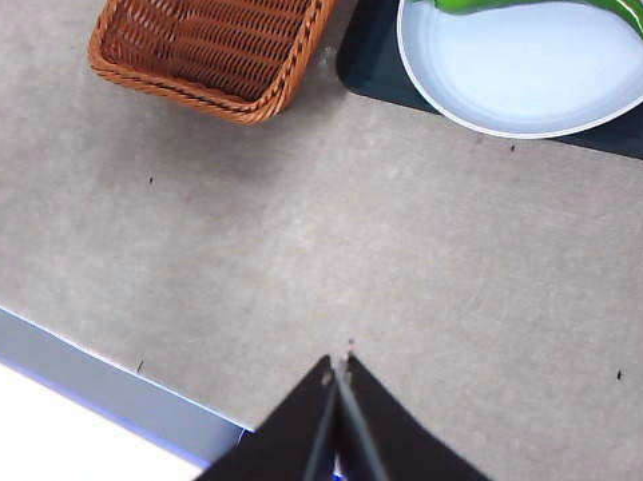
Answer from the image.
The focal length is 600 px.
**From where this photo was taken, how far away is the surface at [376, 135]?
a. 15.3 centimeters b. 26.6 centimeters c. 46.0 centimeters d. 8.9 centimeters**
c.

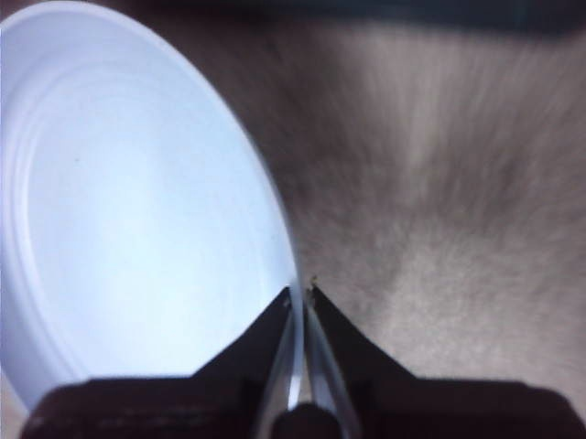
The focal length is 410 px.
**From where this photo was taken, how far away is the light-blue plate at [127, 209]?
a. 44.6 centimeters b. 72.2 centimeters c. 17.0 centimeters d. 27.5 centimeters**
c.

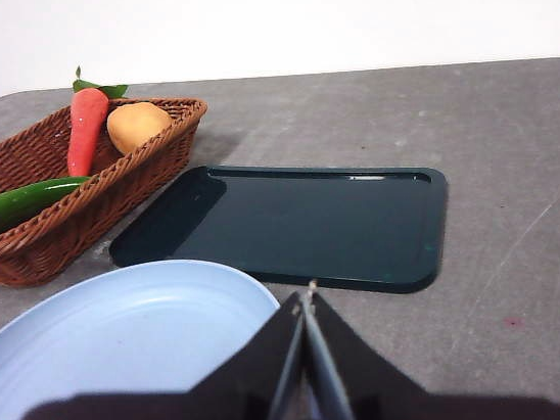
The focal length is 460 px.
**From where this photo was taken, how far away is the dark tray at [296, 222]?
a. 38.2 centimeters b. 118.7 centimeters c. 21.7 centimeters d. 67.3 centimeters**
a.

